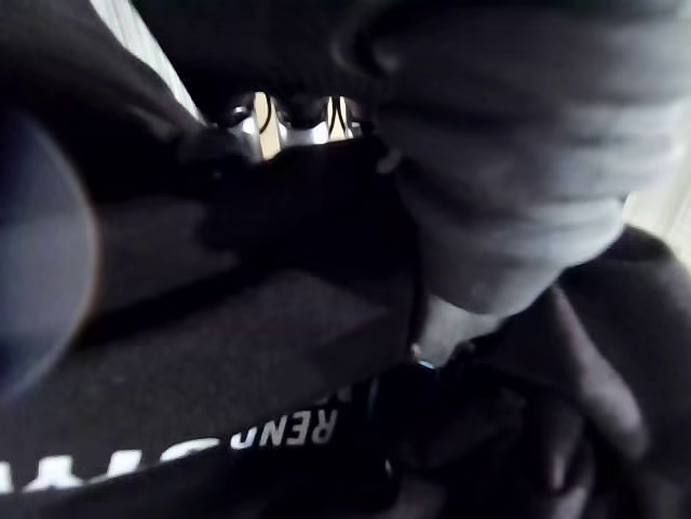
Which is nearest the camera out of pixel (540, 101) and pixel (478, 271)? Pixel (540, 101)
So how far away from us is pixel (243, 429) in this picture in cm? 7.8 cm
What's the distance to pixel (544, 325) from the camera position in cm? 7.7 cm
Along the viewing direction, how far away is pixel (433, 342) in cm? 8.0 cm
